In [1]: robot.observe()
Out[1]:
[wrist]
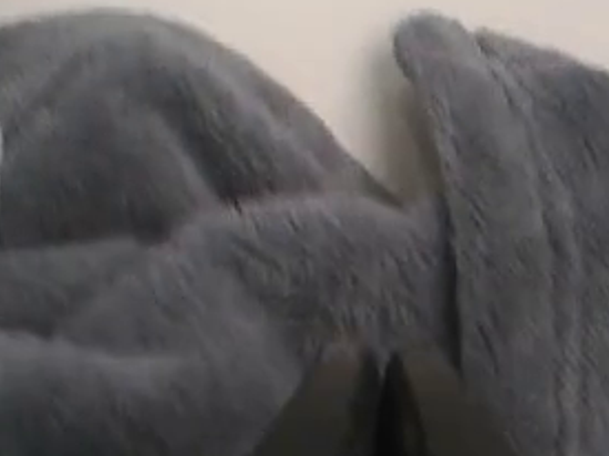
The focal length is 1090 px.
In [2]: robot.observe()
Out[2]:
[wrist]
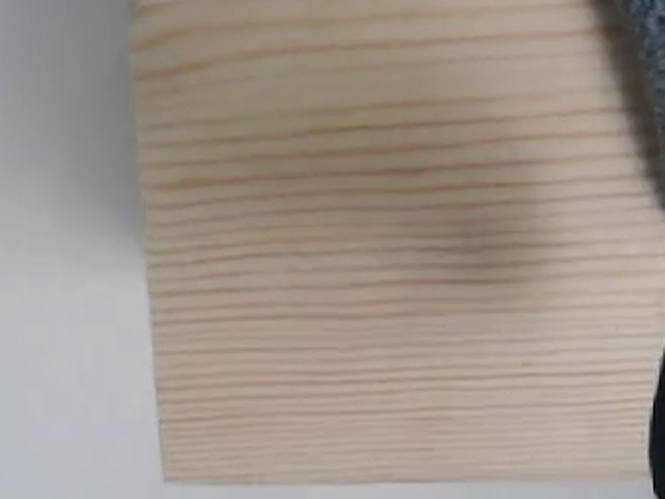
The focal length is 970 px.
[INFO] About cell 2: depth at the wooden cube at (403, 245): 5.8 inches
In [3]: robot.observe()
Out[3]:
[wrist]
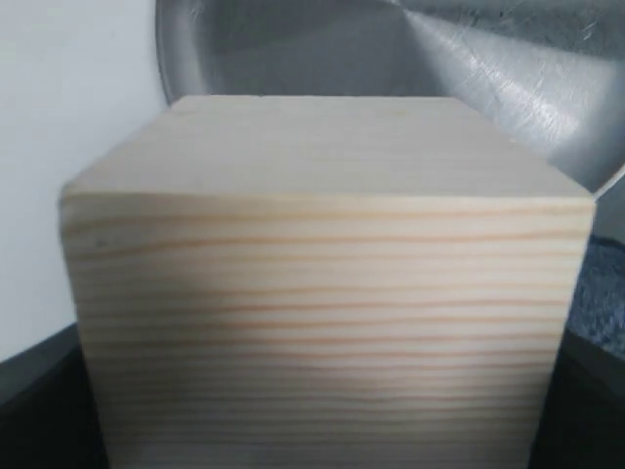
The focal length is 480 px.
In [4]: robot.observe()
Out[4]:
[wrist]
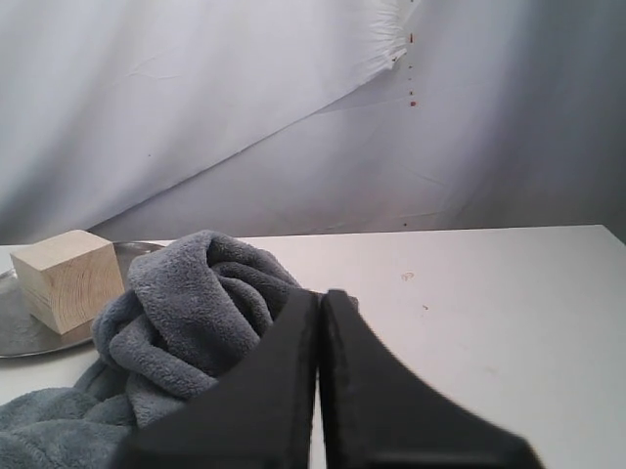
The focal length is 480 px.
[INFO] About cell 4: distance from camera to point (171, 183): 38.5 inches
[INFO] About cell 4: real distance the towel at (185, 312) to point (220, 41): 24.7 inches
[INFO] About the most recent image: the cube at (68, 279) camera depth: 20.5 inches
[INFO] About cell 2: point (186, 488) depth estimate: 10.1 inches
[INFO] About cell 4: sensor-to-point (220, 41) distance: 34.0 inches
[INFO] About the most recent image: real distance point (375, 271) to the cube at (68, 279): 13.8 inches
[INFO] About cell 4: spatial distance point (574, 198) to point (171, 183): 30.6 inches
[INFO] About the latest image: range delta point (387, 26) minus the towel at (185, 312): 17.8 inches
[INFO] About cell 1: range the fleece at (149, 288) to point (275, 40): 3.3 inches
